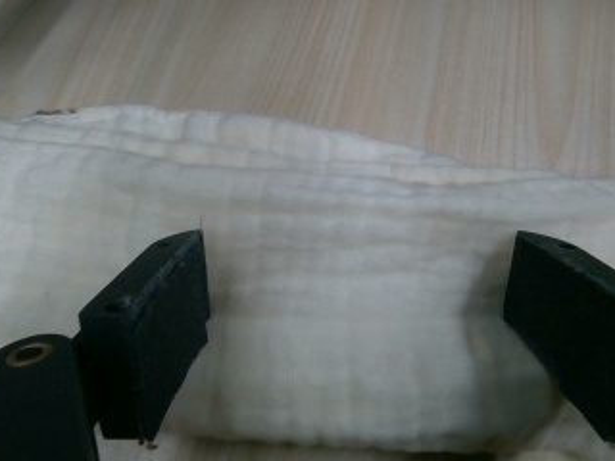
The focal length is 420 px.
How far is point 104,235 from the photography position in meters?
0.094

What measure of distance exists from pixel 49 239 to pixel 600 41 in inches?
7.24

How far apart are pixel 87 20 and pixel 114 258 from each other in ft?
0.343

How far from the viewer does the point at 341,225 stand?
0.302ft

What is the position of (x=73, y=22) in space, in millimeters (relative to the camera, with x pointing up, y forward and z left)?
(74, 149, 83)

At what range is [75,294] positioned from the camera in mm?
91

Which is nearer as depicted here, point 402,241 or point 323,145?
point 402,241

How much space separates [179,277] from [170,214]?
0.077 ft

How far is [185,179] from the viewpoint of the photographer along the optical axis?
98mm

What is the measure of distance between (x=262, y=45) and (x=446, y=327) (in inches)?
4.40

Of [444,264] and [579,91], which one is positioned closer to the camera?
[444,264]

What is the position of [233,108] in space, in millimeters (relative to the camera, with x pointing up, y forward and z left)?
(39, 133, 23)

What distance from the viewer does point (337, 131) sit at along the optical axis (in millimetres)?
129

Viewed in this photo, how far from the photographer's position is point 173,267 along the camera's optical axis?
0.249 ft

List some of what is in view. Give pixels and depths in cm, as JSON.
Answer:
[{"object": "folded cloth", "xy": [346, 317], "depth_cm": 8.6}]

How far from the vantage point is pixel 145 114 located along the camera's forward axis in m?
0.131

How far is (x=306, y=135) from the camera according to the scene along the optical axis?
0.421 feet

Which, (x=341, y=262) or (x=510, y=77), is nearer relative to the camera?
(x=341, y=262)
